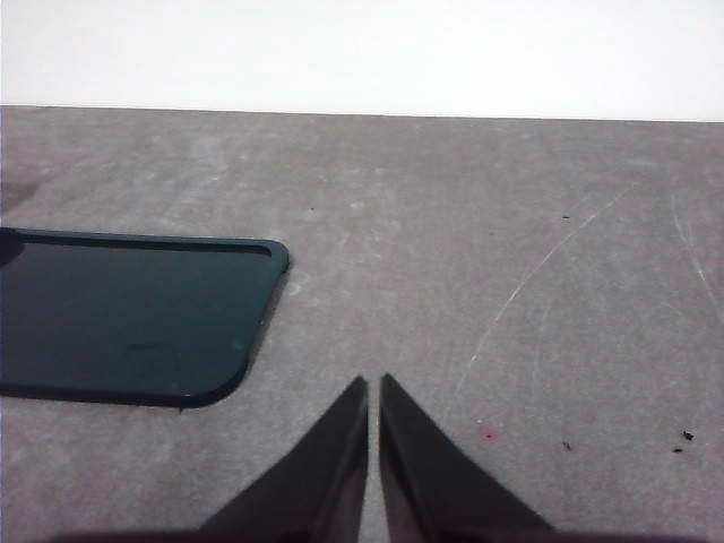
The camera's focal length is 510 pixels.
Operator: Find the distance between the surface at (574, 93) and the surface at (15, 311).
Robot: 63.4 centimetres
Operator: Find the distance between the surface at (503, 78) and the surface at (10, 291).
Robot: 57.1 centimetres
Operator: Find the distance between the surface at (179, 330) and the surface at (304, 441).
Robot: 24.5 centimetres
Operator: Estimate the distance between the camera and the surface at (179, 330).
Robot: 31.1 centimetres
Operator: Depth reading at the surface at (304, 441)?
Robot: 9.0 centimetres
